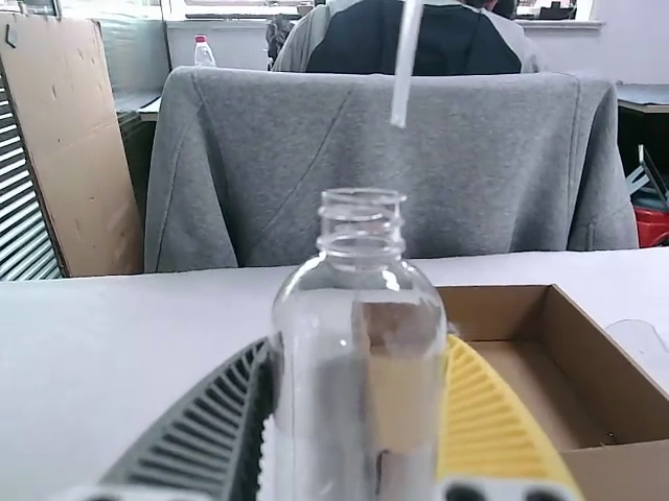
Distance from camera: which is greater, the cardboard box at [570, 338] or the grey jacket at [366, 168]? The grey jacket is the more distant one.
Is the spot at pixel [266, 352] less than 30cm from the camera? Yes.
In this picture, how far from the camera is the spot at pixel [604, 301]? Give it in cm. Approximately 42.4cm.
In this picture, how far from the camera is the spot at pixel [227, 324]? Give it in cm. 39.7cm, roughly.
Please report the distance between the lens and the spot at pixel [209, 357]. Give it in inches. 14.0in from the camera.
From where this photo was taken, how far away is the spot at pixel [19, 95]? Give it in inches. I'd estimate 36.1in.
